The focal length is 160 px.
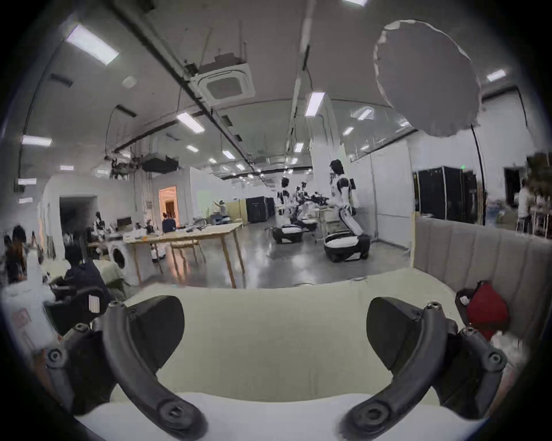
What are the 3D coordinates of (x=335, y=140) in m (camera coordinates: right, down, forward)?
(2.213, -2.974, 5.341)

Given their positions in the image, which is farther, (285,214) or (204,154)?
(204,154)

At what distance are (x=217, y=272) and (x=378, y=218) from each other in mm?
3139

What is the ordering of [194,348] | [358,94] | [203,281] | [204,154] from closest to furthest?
1. [194,348]
2. [203,281]
3. [358,94]
4. [204,154]

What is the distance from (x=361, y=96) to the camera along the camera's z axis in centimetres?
468.5

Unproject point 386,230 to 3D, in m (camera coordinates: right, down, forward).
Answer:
(2.066, 0.177, 2.609)

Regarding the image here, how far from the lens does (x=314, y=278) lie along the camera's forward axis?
1972 millimetres

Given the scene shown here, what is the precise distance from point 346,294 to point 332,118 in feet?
21.202

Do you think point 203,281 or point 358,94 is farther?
point 358,94

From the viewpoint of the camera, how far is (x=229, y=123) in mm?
6603

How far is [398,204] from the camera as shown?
2.229 metres

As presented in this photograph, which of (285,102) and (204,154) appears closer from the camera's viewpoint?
(285,102)

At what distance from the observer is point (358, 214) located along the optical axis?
138.68 inches

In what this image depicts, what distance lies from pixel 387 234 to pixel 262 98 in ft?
19.949

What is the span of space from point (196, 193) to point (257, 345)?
734.0cm

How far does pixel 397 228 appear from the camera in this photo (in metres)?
2.313

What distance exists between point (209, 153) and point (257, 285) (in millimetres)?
8280

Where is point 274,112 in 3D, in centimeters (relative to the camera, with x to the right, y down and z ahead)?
(-5.1, -472.3, 614.0)

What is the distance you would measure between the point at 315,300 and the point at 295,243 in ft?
9.984

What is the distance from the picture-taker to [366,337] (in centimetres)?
44.0

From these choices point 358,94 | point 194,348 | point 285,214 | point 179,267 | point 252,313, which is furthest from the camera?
point 358,94

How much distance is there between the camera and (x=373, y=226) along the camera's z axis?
3014 mm

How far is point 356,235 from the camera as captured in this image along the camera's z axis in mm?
2309
